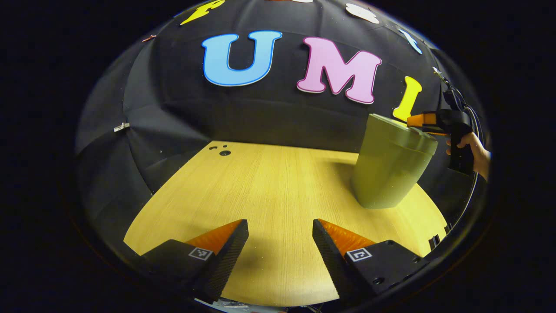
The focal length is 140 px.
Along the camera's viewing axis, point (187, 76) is 41.5 centimetres out.
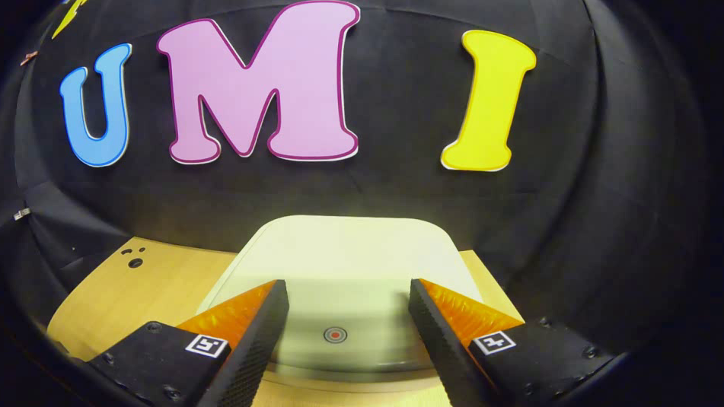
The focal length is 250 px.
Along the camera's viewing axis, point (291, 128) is 35.6 centimetres out.
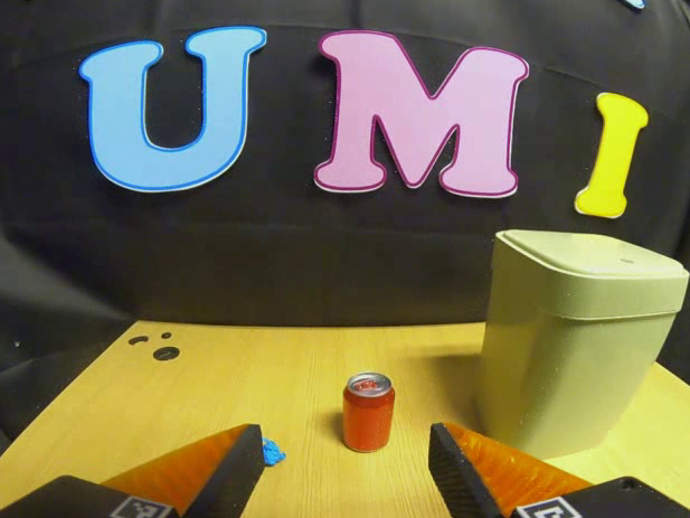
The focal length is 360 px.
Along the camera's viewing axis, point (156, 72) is 46.2 centimetres out.
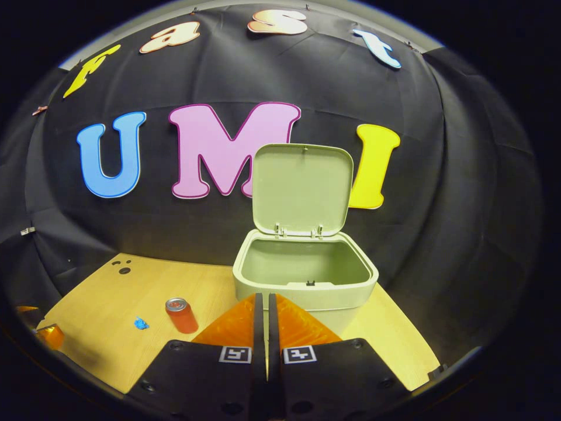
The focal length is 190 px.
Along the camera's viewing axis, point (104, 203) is 46.5 centimetres out.
